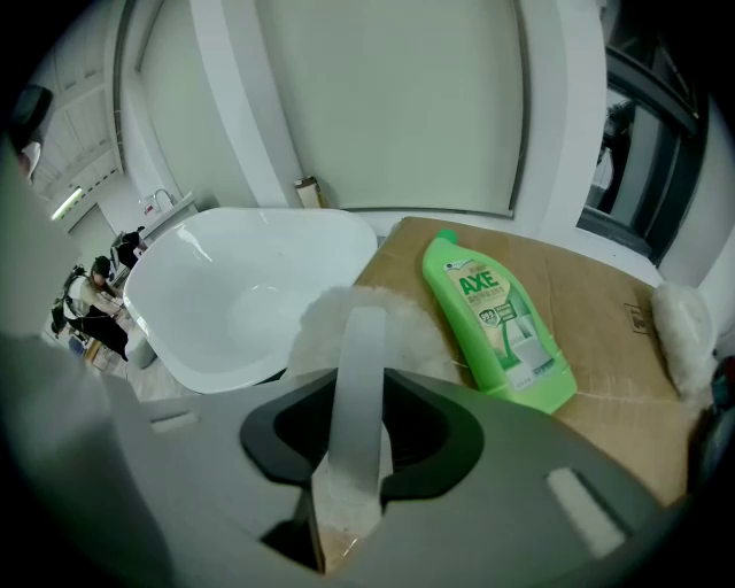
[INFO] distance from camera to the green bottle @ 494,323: 13 centimetres
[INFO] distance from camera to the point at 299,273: 77 centimetres
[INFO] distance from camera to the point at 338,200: 68 centimetres
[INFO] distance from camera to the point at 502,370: 10 centimetres
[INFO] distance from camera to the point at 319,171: 61 centimetres
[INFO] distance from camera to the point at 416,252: 26 centimetres
